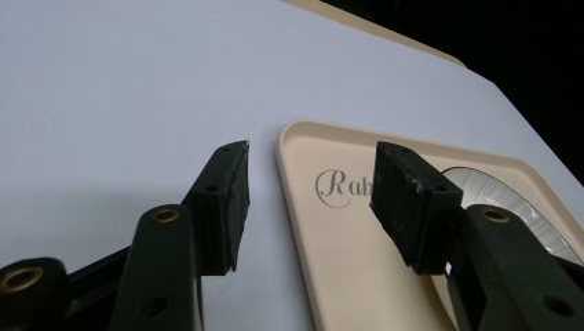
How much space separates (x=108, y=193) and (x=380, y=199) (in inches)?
4.65

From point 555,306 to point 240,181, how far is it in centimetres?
7.4

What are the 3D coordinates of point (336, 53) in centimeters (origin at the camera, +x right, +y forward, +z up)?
(5.2, 33.3, 12.5)

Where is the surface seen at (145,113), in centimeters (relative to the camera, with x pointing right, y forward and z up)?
(-8.2, 16.8, 2.9)

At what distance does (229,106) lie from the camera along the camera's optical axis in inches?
8.09

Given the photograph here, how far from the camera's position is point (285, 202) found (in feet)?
0.605

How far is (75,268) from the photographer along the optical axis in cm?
11.5

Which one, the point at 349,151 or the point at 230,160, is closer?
the point at 230,160

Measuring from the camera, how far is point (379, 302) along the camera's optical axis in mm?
166

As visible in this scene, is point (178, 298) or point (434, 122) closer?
point (178, 298)

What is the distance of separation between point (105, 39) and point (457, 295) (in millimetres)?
222

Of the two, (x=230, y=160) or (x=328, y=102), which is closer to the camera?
(x=230, y=160)

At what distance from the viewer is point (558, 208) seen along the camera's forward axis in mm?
353

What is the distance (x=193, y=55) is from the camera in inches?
8.48

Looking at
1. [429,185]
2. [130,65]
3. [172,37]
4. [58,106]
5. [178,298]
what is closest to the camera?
[178,298]

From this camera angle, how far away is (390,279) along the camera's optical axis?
0.591 feet

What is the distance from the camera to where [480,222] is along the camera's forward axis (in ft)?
0.226

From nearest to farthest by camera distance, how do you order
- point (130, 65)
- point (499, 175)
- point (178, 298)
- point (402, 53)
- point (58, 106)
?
point (178, 298), point (58, 106), point (130, 65), point (499, 175), point (402, 53)

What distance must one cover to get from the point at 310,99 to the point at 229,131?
0.308ft

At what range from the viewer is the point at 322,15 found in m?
0.380

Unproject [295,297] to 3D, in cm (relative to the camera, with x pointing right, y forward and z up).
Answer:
(0.2, 15.1, -6.7)

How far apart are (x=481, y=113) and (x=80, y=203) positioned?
503 mm

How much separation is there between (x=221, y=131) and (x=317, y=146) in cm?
7.5
